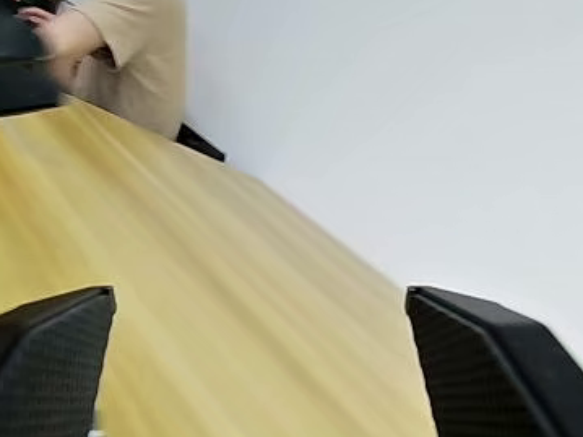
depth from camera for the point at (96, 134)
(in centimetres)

72.3 cm

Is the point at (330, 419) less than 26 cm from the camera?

No

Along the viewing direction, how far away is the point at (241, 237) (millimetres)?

627 mm

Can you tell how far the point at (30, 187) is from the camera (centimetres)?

42.0 cm

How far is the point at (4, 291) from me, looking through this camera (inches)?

10.9 in

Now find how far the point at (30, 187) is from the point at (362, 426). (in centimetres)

34.0 cm

